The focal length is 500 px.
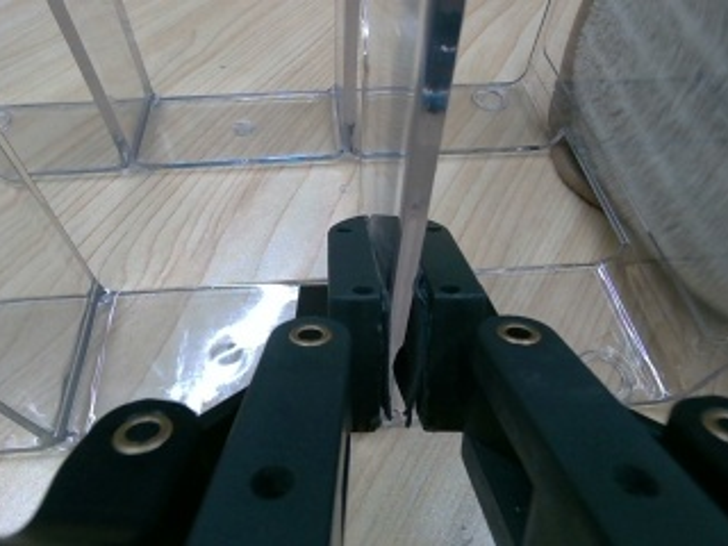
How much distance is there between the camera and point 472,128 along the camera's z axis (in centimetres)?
19.8

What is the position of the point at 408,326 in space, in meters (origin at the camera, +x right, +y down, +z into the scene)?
(0.008, 0.010, 0.088)

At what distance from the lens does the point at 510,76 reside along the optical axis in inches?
8.69

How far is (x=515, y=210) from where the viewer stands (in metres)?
0.172

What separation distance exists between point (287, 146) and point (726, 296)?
0.156 m

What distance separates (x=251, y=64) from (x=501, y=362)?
0.647ft

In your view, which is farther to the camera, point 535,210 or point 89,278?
point 535,210

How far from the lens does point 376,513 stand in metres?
0.115

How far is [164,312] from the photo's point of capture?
14.5 cm

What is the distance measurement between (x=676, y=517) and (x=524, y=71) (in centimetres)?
21.5

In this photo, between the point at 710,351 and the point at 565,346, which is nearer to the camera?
the point at 565,346

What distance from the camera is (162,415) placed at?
6.0 cm

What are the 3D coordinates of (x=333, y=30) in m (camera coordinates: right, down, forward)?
(-0.015, -0.118, 0.239)

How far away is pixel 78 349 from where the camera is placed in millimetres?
137

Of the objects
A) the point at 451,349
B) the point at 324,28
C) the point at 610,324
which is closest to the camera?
the point at 451,349

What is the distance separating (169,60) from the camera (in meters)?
0.222
